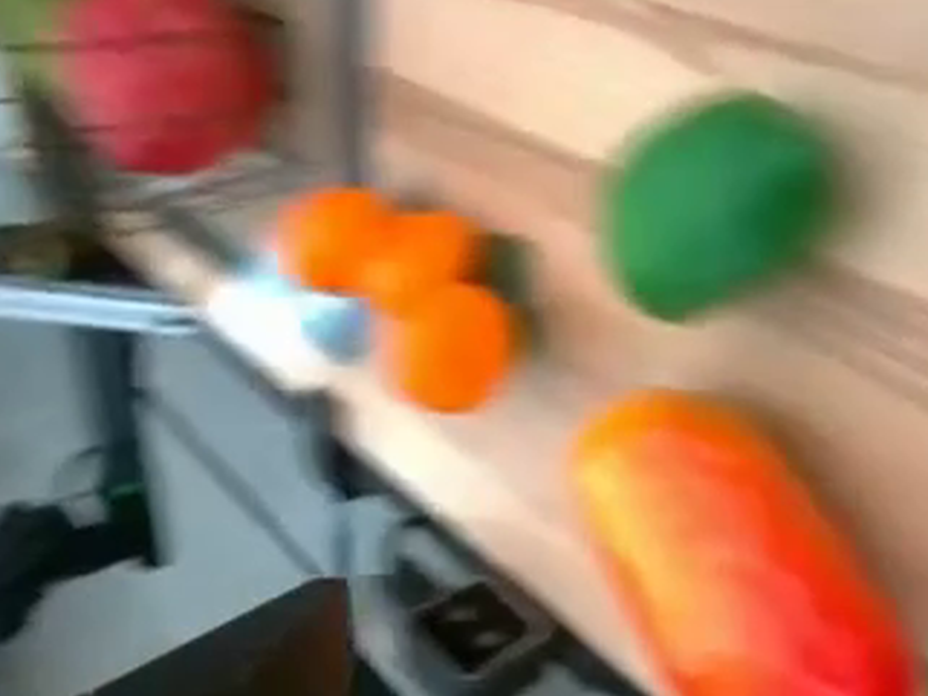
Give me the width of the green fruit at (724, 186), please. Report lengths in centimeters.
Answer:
5.6 centimeters.
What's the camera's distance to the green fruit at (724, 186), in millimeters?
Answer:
205 millimeters.
